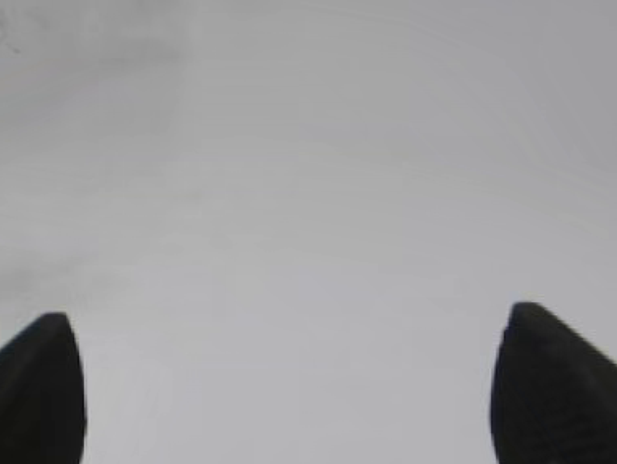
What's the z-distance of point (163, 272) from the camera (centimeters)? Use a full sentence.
The range from the camera to point (163, 272) is 37.0 centimeters.
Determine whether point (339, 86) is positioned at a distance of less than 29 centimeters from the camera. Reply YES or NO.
NO.
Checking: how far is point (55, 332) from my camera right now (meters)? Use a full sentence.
The range from the camera to point (55, 332) is 0.109 meters.
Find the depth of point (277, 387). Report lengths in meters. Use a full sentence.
Point (277, 387) appears at a camera distance of 0.340 meters.
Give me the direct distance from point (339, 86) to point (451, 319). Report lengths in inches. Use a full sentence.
The distance from point (339, 86) to point (451, 319) is 6.0 inches.
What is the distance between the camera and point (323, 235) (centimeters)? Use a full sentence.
Point (323, 235) sits 38.4 centimeters from the camera.
